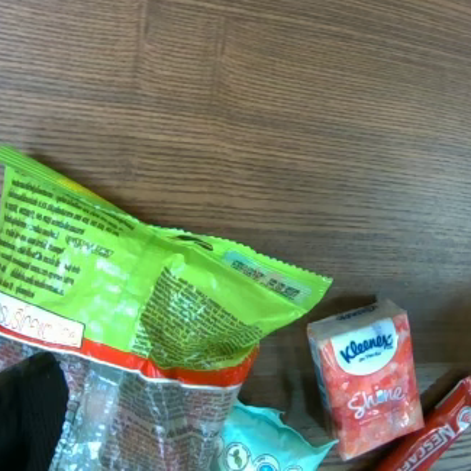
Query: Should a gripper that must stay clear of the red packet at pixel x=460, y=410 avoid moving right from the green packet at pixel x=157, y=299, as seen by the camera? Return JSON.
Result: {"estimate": "yes"}
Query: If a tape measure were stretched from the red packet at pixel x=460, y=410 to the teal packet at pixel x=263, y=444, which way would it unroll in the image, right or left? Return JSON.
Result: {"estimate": "left"}
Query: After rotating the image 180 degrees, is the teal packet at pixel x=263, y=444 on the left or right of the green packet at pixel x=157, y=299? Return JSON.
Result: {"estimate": "left"}
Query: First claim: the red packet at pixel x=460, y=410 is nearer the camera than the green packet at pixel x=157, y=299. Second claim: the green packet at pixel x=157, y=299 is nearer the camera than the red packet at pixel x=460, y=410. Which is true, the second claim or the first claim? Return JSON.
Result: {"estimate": "the second claim"}
